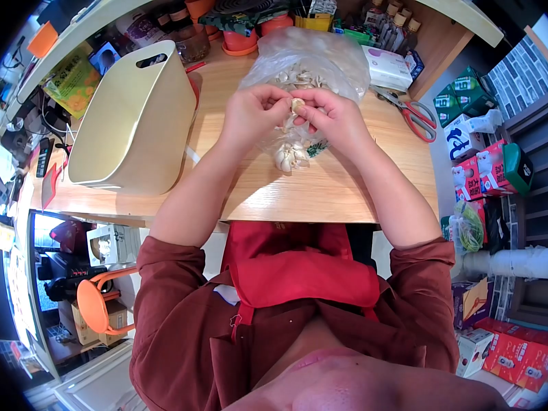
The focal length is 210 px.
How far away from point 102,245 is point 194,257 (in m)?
1.167

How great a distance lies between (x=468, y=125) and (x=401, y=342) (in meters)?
1.402

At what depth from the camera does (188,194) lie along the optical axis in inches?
10.71

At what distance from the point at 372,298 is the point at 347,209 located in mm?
149

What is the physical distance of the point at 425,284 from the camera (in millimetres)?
227

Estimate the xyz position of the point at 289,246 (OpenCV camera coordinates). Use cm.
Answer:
(4.4, 11.8, 60.2)

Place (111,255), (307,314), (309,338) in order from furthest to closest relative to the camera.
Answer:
(111,255)
(307,314)
(309,338)

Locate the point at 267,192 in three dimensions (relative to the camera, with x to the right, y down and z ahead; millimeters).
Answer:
(-10, -21, 342)

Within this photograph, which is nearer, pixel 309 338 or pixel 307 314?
pixel 309 338

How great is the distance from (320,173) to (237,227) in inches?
12.37

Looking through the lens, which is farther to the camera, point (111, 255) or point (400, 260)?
point (111, 255)

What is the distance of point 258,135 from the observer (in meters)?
0.252

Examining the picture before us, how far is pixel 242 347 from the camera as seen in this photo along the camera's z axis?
0.156 metres

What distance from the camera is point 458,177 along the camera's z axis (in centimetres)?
100.4

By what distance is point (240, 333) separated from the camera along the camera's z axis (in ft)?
0.544

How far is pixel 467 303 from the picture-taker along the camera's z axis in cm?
70.3

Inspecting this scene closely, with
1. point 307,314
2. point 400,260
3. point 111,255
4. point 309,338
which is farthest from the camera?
point 111,255

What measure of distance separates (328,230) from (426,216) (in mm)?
380

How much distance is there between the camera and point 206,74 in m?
0.394

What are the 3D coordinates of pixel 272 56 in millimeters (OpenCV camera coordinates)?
(-6, -200, 231)

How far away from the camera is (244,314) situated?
0.220 meters

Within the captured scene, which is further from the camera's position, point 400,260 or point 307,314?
point 400,260

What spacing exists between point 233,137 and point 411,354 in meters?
0.315
